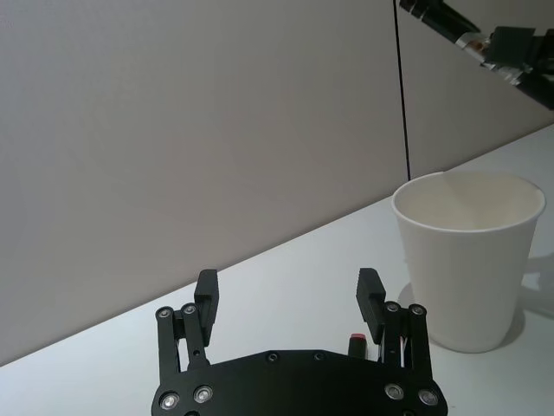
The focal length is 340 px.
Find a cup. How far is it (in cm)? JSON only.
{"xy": [466, 223], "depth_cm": 26.3}
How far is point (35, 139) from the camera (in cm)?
30.9
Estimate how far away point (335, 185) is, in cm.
46.3
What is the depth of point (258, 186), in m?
0.417
